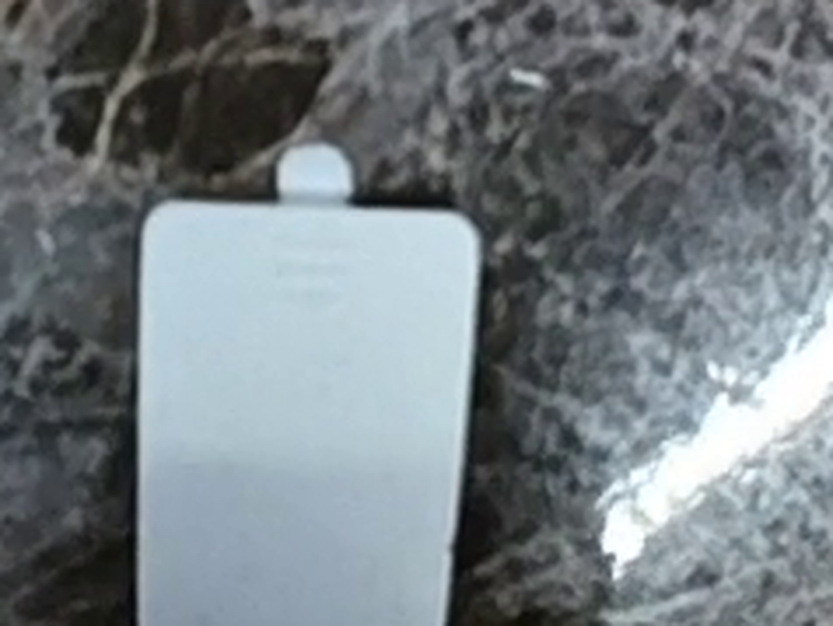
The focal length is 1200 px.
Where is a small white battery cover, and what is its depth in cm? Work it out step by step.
Position in the image: (306, 323)
Opposite edges: (138, 511), (453, 519)
Apparent span = √((453 − 138)² + (519 − 511)²) = 315 px
Actual span ≈ 2.4 cm
Depth = focal length × actual span / apparent span = 1200 × 2.4 / 315 = 9.1 cm
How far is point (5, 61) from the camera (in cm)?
8.6
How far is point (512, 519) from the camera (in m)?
0.091
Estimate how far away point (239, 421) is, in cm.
8.8
